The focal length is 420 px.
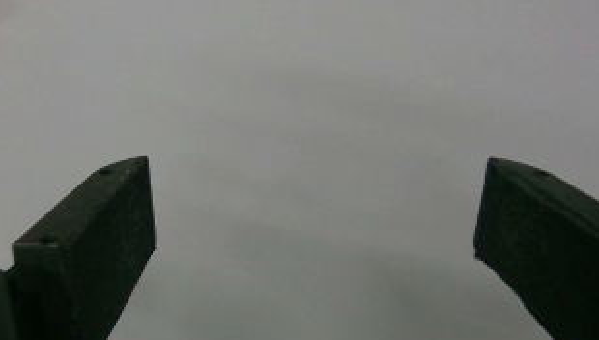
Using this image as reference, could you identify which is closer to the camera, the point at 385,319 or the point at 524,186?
the point at 524,186

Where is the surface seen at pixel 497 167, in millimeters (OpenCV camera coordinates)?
(40, -1, 88)

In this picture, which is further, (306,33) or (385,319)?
(306,33)

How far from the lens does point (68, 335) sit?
0.208 ft

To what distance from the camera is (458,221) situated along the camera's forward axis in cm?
13.3

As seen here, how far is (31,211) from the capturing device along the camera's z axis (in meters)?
0.13

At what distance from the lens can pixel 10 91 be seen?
0.15m

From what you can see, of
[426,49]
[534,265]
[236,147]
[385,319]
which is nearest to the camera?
[534,265]

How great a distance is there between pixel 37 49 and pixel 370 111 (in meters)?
0.14

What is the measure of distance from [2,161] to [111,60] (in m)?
0.06

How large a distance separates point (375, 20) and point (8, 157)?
0.15 metres

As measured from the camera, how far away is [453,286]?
0.12 metres

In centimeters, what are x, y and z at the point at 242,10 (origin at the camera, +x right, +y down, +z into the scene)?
(-2.5, -7.1, 18.3)

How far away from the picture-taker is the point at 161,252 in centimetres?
12.4

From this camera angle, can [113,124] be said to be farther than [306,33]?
No

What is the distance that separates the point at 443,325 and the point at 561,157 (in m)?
0.07

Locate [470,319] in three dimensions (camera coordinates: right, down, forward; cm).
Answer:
(4.6, 4.1, 11.8)

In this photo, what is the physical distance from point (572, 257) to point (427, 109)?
0.307 ft

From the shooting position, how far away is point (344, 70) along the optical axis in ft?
0.54

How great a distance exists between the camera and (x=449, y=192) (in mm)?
138

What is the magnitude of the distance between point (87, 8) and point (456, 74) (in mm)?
161

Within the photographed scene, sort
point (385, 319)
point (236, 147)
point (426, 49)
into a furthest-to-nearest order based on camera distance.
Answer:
1. point (426, 49)
2. point (236, 147)
3. point (385, 319)

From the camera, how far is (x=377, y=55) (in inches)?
6.72
